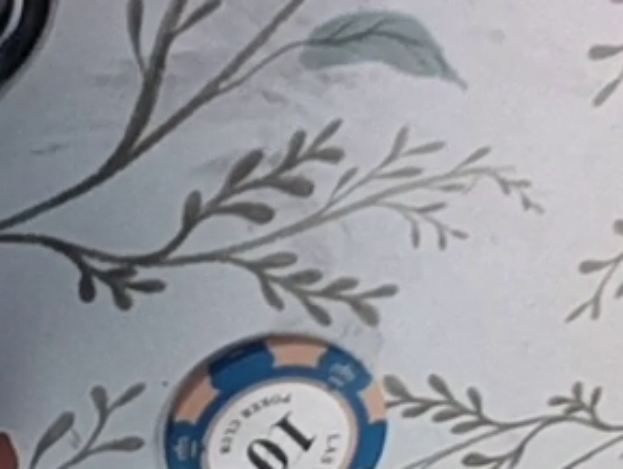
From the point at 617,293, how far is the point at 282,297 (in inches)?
2.72

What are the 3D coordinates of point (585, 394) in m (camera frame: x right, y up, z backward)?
(0.058, -0.032, -0.145)

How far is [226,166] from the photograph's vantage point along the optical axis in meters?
0.108

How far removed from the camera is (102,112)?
0.330 ft

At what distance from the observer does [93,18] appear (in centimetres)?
9.6

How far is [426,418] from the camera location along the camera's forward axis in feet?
0.439

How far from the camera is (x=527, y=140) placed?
122mm

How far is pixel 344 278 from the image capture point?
12.0 cm

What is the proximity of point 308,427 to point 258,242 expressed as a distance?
3.6cm

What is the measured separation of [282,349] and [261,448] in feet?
0.065

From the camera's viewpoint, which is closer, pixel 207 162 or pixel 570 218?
pixel 207 162

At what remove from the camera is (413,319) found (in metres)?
0.126

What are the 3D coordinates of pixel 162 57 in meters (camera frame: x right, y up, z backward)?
(-0.021, 0.025, -0.101)

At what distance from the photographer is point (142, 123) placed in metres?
0.103

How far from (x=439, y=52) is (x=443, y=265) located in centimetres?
3.6

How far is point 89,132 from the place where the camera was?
10.1 cm

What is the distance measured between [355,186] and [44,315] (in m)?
0.053

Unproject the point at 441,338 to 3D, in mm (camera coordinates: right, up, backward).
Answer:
(23, -18, -129)

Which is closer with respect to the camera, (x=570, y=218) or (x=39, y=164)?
(x=39, y=164)
